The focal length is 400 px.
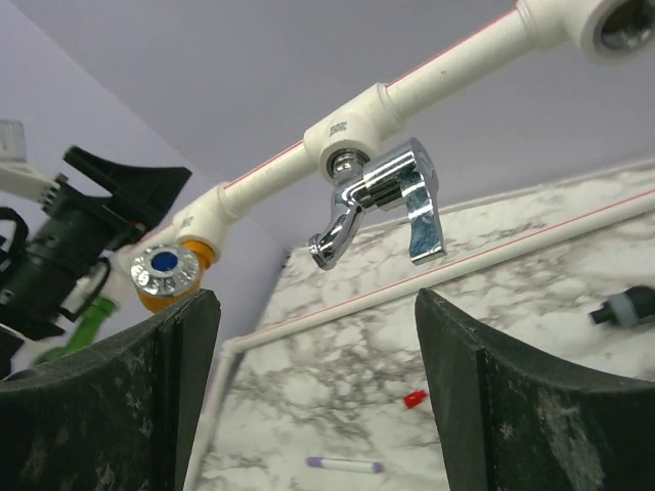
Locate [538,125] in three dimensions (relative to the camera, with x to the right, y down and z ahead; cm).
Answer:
(29.7, -17.6, 56.7)

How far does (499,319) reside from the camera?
53.7 centimetres

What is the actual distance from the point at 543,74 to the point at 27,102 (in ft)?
2.625

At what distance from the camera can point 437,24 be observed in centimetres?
50.3

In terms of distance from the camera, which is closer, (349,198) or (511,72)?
(349,198)

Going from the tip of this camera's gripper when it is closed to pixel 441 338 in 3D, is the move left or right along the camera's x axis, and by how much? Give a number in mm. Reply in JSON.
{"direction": "right", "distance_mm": 37}

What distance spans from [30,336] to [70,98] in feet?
1.820

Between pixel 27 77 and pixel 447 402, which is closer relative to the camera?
pixel 447 402

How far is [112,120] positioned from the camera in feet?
2.526

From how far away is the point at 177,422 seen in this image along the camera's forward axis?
0.360 feet

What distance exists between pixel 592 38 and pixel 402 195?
0.354 feet

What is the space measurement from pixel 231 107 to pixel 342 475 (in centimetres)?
62.3

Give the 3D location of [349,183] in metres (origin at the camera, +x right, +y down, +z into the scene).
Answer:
(0.010, -0.034, 0.210)

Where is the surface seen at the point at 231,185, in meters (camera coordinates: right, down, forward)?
(-0.076, -0.048, 0.310)

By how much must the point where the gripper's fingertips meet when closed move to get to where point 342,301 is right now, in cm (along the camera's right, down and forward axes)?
(2.8, 8.0, 61.2)

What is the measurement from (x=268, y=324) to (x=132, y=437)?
2.591ft

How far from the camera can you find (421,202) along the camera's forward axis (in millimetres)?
178

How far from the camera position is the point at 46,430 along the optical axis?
2.39 inches

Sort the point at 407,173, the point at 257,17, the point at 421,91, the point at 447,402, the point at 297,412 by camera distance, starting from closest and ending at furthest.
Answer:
the point at 447,402 → the point at 407,173 → the point at 421,91 → the point at 257,17 → the point at 297,412

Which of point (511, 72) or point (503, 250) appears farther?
point (503, 250)

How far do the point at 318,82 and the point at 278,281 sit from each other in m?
0.483

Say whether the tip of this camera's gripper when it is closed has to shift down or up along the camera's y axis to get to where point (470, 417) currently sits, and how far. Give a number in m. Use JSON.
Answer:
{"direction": "down", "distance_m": 0.019}

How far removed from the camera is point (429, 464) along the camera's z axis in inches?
18.63

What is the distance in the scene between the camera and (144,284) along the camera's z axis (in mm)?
225

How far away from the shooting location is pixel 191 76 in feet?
2.283

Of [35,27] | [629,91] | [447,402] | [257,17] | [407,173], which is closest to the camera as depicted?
[447,402]

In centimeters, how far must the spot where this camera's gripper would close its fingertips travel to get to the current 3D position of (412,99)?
14.4
